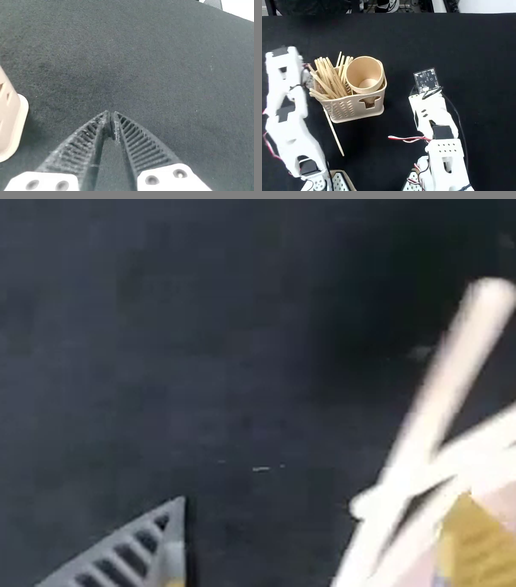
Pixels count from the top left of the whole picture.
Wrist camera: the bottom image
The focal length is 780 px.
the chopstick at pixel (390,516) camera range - 6.7 in
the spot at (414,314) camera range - 5.4 in
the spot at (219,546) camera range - 7.1 in
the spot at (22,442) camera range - 6.4 in
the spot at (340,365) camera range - 5.7 in
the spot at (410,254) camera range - 5.2 in
